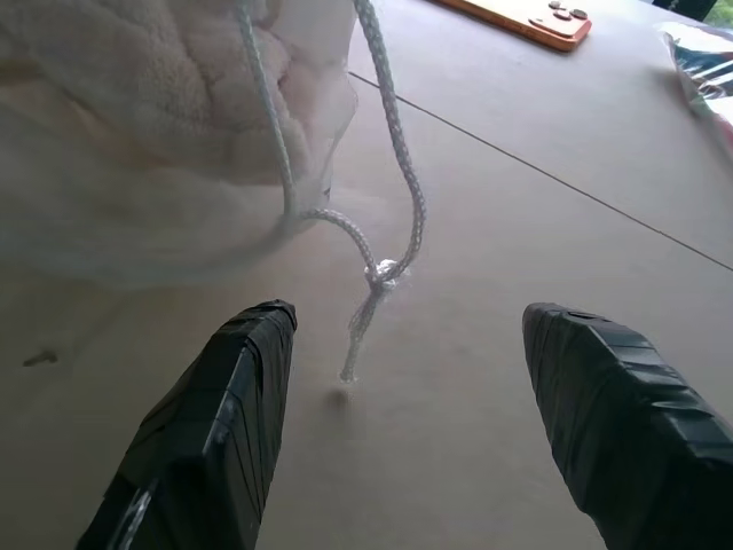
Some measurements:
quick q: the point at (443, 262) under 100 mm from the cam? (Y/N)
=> N
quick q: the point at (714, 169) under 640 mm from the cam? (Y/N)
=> Y
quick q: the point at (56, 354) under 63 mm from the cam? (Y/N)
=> N
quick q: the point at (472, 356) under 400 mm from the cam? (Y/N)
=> Y
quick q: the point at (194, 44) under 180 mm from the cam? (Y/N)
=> Y
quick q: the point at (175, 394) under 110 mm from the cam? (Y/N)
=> Y
